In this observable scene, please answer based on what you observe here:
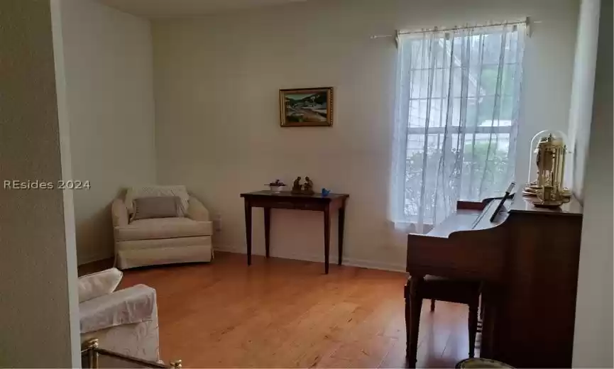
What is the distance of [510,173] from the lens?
3.48 meters

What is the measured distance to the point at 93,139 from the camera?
167 inches

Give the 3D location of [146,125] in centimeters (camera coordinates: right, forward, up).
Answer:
(-181, 484, 66)

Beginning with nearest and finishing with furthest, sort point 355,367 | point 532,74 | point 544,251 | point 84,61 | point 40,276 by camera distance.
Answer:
point 40,276
point 544,251
point 355,367
point 532,74
point 84,61

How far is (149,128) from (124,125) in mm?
325

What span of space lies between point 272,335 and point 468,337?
1157 mm

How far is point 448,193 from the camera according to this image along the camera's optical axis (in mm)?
3648

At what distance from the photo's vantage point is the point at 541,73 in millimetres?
3375

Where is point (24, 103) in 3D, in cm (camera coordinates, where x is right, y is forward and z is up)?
(-81, 123, 23)

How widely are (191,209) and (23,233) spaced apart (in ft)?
10.6

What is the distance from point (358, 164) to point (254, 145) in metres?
1.13

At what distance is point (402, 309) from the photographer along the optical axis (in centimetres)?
297

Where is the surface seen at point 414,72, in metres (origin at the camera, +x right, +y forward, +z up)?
(0.94, 3.71, 0.98)

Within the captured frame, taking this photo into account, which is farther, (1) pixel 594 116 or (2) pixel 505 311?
(2) pixel 505 311

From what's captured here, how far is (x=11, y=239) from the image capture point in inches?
50.2

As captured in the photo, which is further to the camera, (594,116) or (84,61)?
(84,61)

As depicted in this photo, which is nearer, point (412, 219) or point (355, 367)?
point (355, 367)

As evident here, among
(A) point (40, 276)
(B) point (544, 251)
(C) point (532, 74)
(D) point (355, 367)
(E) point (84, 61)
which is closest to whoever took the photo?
(A) point (40, 276)

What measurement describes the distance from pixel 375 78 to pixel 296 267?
6.24 ft

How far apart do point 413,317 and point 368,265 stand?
6.45 ft

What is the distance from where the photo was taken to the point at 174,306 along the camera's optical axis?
3031 millimetres

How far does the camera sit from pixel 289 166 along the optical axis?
14.2 ft

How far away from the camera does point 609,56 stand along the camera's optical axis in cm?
140
